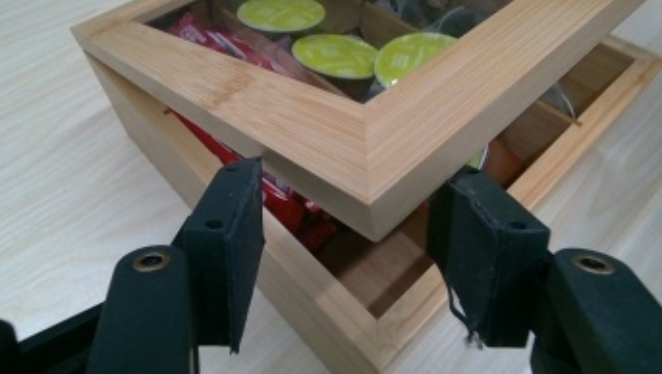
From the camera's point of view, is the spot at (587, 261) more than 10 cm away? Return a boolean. false
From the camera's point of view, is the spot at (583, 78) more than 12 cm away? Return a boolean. true
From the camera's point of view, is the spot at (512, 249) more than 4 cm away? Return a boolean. true
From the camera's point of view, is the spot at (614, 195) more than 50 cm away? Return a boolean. false
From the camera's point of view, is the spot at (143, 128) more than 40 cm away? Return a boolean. false
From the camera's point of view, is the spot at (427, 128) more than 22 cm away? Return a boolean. false
